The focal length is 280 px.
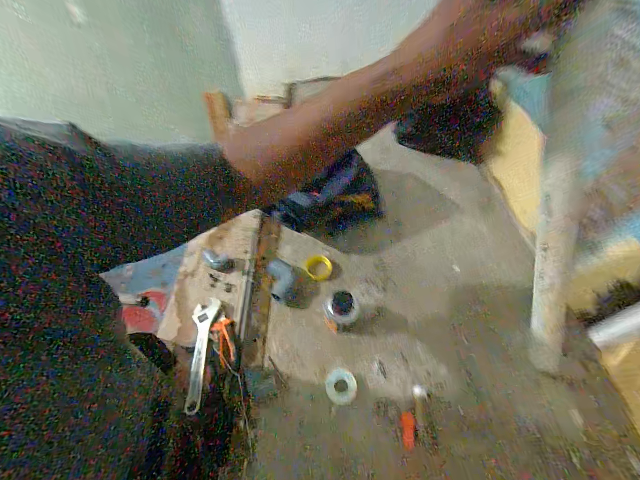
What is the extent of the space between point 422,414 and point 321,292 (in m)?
0.28

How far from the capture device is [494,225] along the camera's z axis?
0.63m

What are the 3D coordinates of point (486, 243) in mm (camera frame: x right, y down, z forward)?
(389, 9, 643)

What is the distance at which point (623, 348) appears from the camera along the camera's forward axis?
461mm

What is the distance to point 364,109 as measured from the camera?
0.34 meters

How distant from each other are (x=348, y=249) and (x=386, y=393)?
1.141 ft

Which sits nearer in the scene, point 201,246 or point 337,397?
point 337,397

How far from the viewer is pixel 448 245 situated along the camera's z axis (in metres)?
0.69

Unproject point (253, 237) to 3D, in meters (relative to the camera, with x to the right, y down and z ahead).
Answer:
(-0.188, -0.006, 0.776)

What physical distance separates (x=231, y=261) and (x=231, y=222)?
0.12m

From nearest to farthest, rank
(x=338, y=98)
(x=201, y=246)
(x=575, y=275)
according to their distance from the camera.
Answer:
(x=338, y=98) < (x=575, y=275) < (x=201, y=246)

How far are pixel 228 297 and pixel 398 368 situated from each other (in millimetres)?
422

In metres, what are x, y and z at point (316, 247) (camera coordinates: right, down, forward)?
(-0.009, 0.020, 0.753)

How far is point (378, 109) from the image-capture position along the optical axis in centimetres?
34.7

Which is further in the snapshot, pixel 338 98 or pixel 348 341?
pixel 348 341

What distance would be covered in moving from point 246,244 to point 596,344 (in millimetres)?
782

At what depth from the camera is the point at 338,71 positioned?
24.2 cm

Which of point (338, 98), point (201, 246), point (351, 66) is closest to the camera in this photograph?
point (351, 66)

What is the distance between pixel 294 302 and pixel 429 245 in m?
0.37

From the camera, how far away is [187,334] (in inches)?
25.77

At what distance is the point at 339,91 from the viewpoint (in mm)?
285

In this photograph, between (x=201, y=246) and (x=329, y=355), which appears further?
(x=201, y=246)

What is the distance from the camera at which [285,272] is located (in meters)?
0.64
